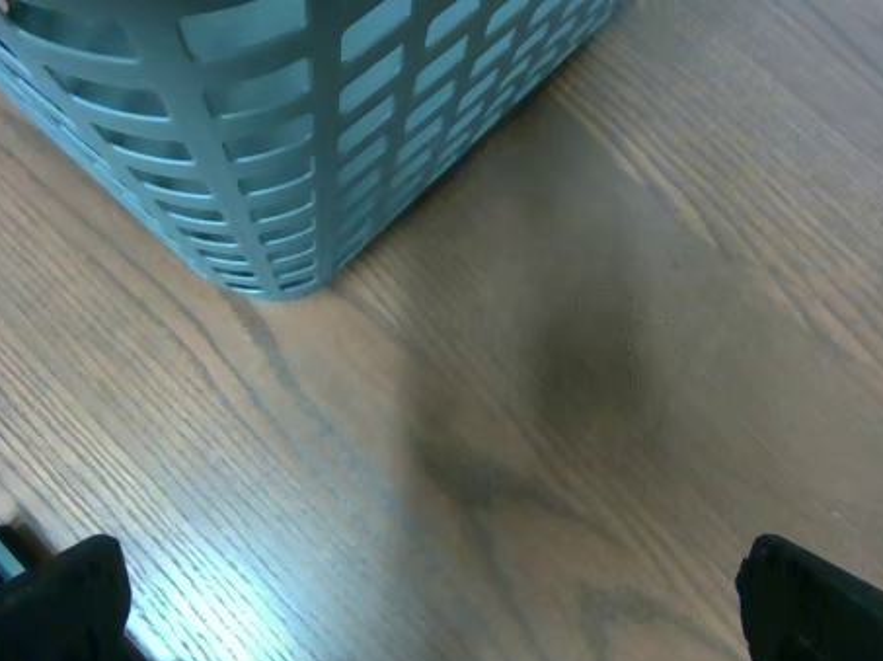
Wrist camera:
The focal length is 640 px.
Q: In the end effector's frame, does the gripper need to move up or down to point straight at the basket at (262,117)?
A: up
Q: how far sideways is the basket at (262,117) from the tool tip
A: 4.4 centimetres to the left
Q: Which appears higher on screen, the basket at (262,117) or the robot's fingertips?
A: the basket at (262,117)
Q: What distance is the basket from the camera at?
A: 16.8 centimetres
